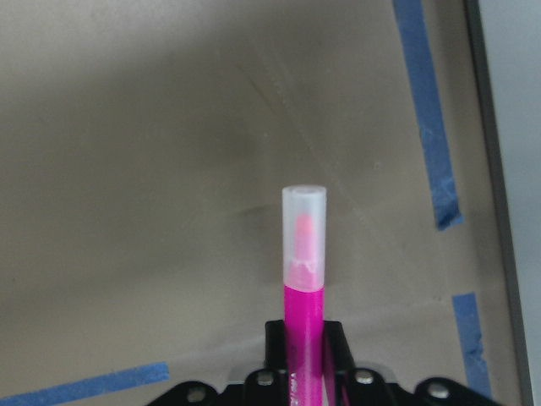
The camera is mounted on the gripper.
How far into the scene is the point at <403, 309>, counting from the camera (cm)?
17.3 cm.
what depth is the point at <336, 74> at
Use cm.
15.2 cm.
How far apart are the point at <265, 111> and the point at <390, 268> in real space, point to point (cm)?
8.5 cm.
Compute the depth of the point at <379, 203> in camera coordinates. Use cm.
16.3 cm.
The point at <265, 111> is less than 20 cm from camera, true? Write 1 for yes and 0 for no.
1
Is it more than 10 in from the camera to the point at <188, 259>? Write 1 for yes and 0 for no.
0
